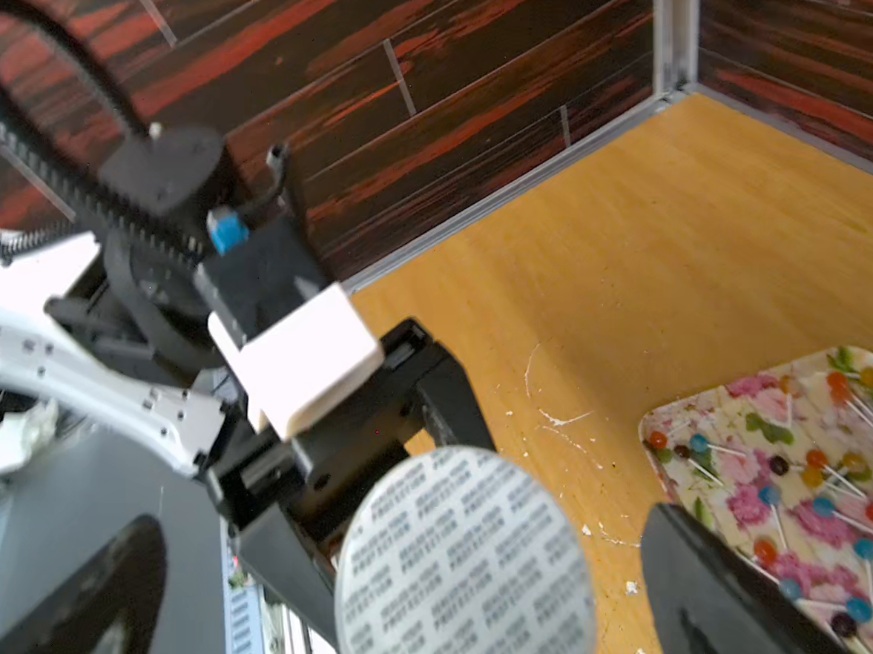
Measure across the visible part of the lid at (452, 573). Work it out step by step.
Physical size ~ 5.3 cm
Edges: (337, 573), (589, 573)
Apparent size = 589 - 337 = 252 px
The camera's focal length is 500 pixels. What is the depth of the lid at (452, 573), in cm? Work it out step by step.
Distance = focal length * physical size / apparent size = 500 * 5.3 / 252 = 10.5 cm
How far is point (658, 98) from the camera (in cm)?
82.2
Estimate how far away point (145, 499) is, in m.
0.65
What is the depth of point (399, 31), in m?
0.65
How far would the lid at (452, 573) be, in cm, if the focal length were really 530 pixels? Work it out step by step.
Distance = focal length * physical size / apparent size = 530 * 5.3 / 252 = 11.1 cm
